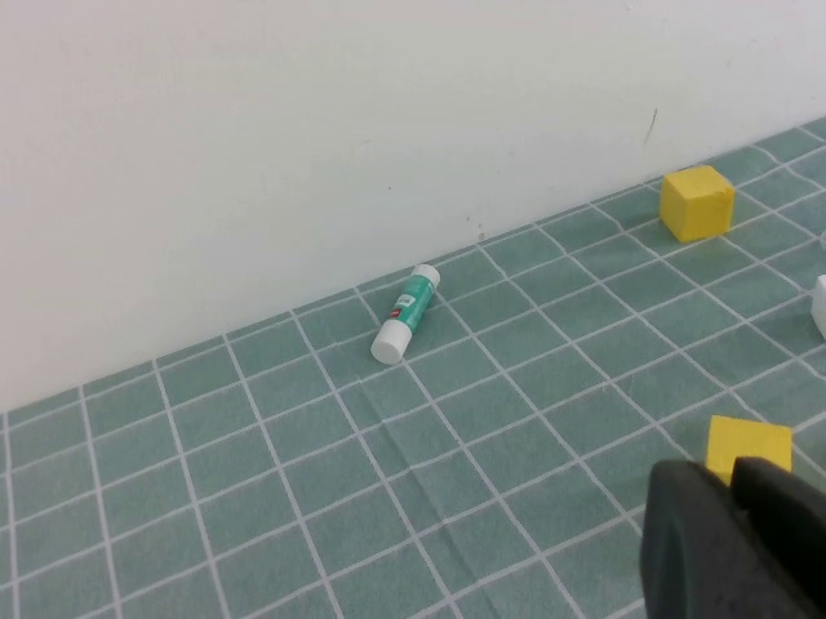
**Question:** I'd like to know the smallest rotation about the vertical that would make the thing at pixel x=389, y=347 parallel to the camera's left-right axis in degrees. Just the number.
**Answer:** 71

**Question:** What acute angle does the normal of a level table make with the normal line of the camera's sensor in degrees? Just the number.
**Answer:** 53

